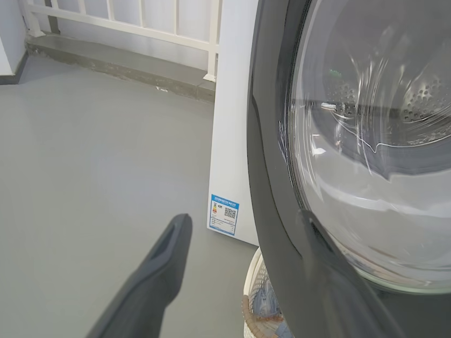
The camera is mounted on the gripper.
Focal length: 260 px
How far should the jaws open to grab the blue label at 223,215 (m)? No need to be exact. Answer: 0.06 m
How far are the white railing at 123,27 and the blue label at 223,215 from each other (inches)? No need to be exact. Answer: 43 in
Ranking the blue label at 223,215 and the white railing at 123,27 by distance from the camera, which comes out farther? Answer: the white railing
